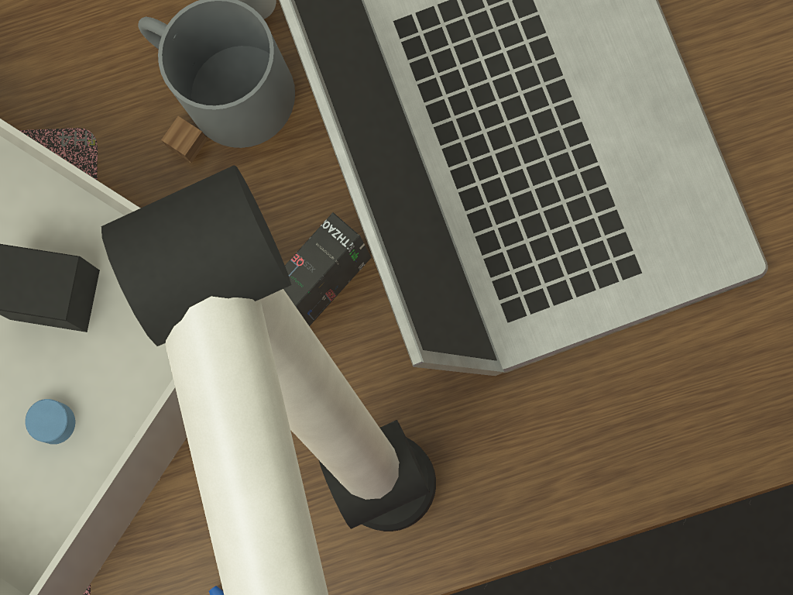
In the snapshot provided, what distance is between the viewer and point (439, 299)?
3.757ft

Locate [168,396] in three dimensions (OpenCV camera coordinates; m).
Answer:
(-0.163, 0.071, 1.146)

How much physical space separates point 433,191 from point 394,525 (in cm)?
26.1

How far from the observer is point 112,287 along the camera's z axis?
1285mm

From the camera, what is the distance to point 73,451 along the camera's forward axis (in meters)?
1.264

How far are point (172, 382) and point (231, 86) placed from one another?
282 mm

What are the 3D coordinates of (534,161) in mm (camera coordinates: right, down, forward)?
(109, -107, 1265)

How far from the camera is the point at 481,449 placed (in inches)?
48.89

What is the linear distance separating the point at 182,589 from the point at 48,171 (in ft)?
1.163

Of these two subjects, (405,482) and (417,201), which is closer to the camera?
(405,482)

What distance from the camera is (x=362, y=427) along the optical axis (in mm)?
954

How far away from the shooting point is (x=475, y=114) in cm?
127.4

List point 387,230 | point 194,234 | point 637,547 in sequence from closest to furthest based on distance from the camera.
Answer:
point 194,234 → point 387,230 → point 637,547

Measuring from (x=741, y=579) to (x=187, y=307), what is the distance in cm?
158.7

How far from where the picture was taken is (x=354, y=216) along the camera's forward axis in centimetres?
128.2

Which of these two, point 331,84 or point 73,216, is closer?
point 331,84

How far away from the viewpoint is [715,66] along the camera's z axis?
50.31 inches
